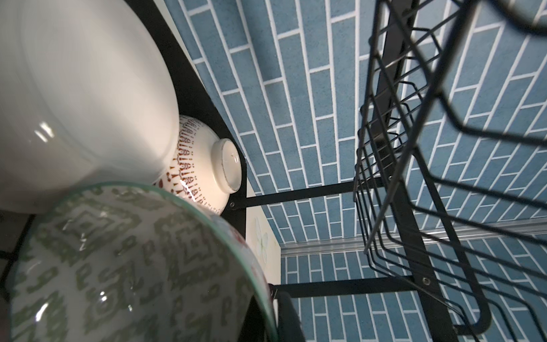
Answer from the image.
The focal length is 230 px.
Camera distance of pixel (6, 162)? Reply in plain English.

From where the picture was taken, pixel (6, 162) is about 7.8 cm away.

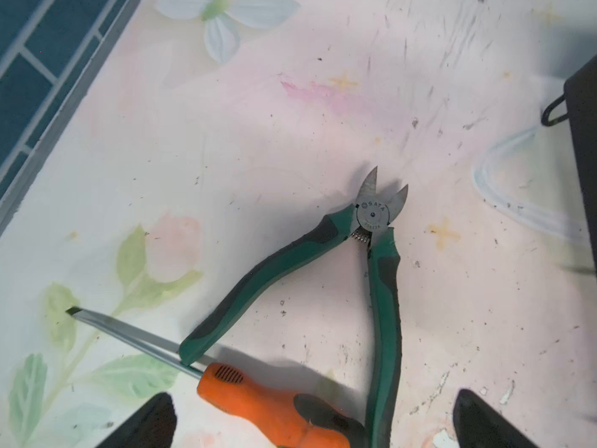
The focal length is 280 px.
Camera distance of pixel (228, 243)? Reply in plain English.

From where the picture was taken, pixel (228, 243) is about 20.4 cm away.

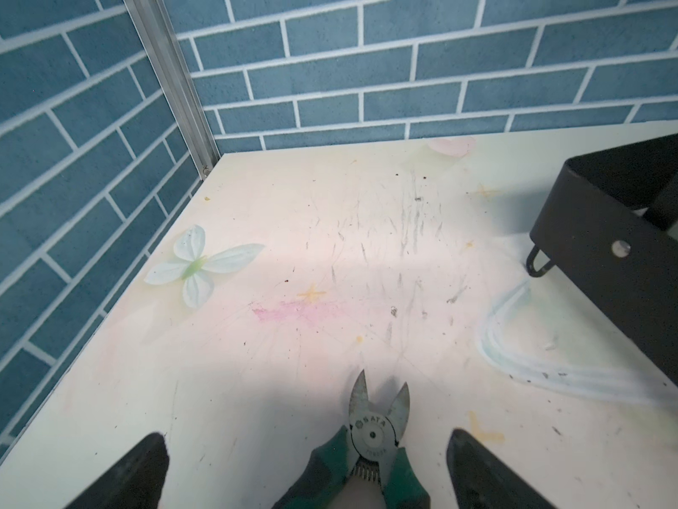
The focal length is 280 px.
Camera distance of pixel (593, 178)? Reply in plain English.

From where the picture was taken, pixel (593, 178) is about 20.9 cm away.

